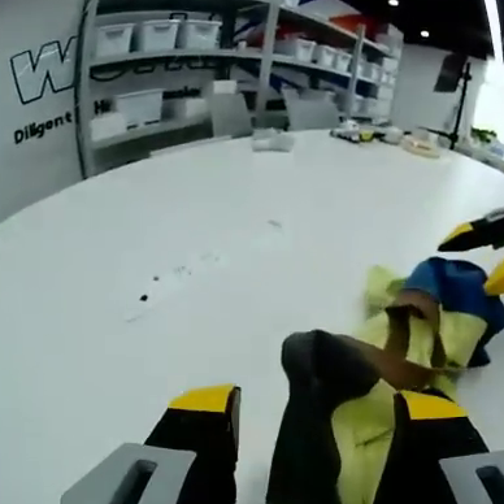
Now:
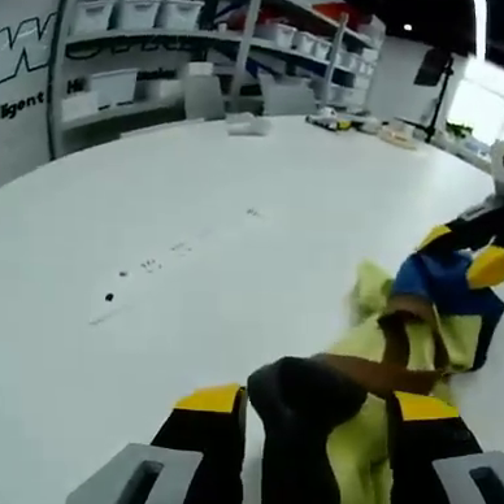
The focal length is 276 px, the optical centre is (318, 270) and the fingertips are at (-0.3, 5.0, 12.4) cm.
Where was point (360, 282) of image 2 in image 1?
[369, 286]
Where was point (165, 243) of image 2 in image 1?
[191, 253]
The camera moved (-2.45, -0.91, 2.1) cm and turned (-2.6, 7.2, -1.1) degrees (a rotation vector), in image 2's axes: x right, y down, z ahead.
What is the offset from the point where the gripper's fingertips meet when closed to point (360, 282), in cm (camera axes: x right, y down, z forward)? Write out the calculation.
Same point in image 1: (369, 286)
Lens distortion: small
Corrected for the turn = (369, 286) rotated by (2.6, -7.2, 1.1) degrees = (334, 274)
Disparity in x = 334 - 360 = -26 px
Pixels from centre = 334 - 318 = 16 px
Depth = (focal length · move right - pixels from centre · move ahead) / disparity = (276 · (-2.45) - 16 · 2.1) / (-26) = (-676.2 - 33.6) / (-26) = -709.8 / (-26) = 27.3 cm
Right of the camera = (x - centre x) · depth / focal length = (360 - 318) · 27.3 / 276 = 4.2 cm
Down from the camera = (y - centre y) · depth / focal length = (282 - 270) · 27.3 / 276 = 1.2 cm
Offset = (right, down, depth) - fingertips = (4.2, 1.2, 27.3) - (-0.3, 5.0, 12.4) = (4.5, -3.8, 14.9) cm
Between the fingers? no
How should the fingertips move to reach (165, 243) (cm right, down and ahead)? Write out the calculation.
Same point in image 1: (191, 253)
Lens distortion: too large to triangulate
Estimated depth ≈ 28.6 cm
Right of the camera ≈ -17.9 cm
Down from the camera ≈ -3.2 cm
Offset = (right, down, depth) - fingertips = (-17.9, -3.2, 28.6) - (-0.3, 5.0, 12.4) = (-17.6, -8.2, 16.2) cm
Between the fingers? no
